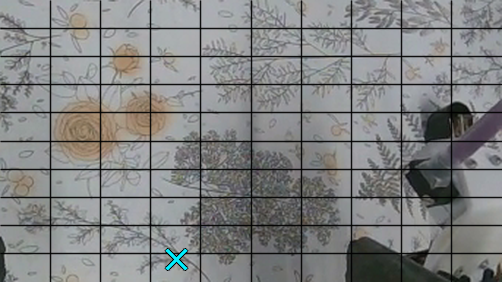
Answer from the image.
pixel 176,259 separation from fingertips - 22.2 centimeters
